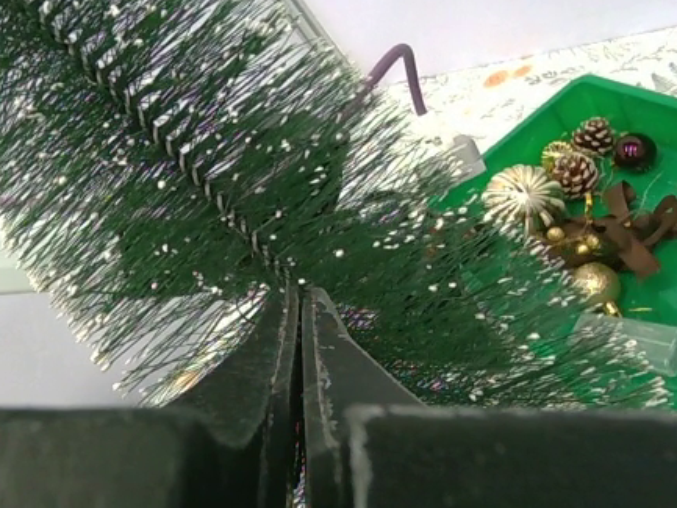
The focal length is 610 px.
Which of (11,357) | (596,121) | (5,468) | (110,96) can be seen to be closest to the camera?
(5,468)

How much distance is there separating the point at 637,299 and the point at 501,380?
387 mm

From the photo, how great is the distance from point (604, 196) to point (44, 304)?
69.2cm

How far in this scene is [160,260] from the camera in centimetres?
15.8

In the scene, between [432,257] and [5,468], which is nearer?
[5,468]

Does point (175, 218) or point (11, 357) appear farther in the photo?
point (11, 357)

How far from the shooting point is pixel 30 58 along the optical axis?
0.476ft

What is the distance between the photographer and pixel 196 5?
149mm

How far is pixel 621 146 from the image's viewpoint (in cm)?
57.4

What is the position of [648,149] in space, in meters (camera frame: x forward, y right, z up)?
(0.564, 0.280, 0.095)

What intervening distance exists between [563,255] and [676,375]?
12.8 centimetres

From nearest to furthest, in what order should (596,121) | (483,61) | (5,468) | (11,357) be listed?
(5,468), (596,121), (11,357), (483,61)

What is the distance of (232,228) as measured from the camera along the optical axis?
15.9cm

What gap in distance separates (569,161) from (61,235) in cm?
52.9

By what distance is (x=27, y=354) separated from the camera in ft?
2.614

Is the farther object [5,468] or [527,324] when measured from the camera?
[527,324]

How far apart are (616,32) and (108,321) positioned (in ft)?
2.529

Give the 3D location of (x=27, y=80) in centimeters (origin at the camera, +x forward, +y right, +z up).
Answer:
(14.6, -7.8, 4.3)

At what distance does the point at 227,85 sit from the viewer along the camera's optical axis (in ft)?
0.500

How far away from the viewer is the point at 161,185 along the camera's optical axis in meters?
0.155

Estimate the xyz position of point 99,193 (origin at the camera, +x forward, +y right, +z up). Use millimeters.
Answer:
(154, -62, 16)

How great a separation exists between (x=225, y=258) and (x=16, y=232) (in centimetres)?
5.5

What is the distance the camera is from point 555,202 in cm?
56.4
